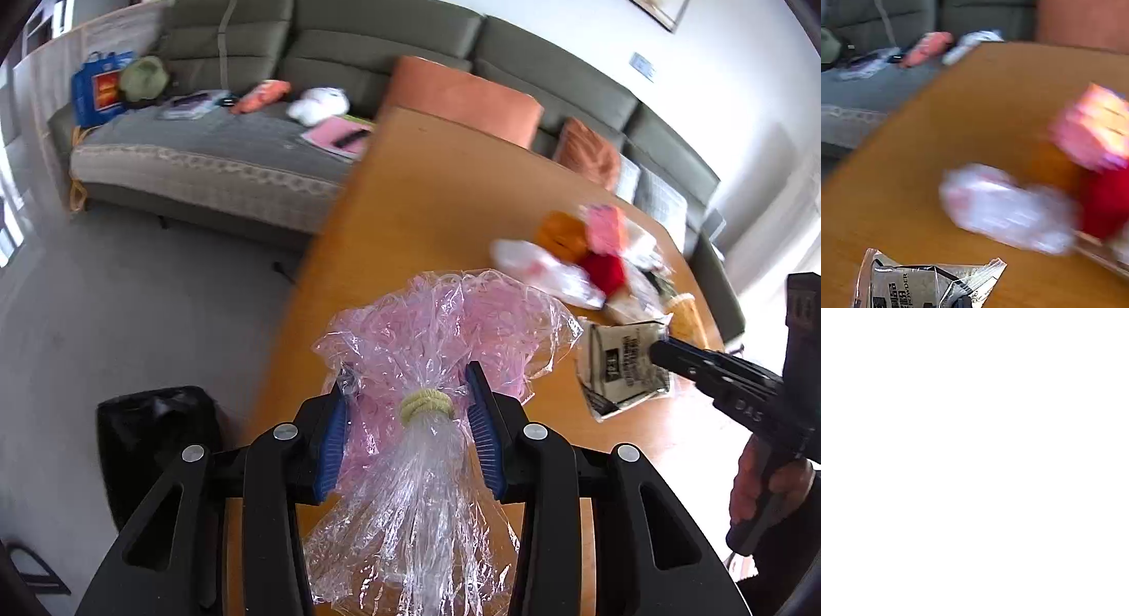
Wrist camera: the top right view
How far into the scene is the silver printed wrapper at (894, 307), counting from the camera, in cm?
about 11.7 centimetres
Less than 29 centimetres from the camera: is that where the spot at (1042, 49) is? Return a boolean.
false
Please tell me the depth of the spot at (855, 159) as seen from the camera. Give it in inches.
about 14.4 inches
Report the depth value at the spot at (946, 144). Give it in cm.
about 35.2 centimetres
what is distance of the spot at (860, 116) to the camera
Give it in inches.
about 41.2 inches
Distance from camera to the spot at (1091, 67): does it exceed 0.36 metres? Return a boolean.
true
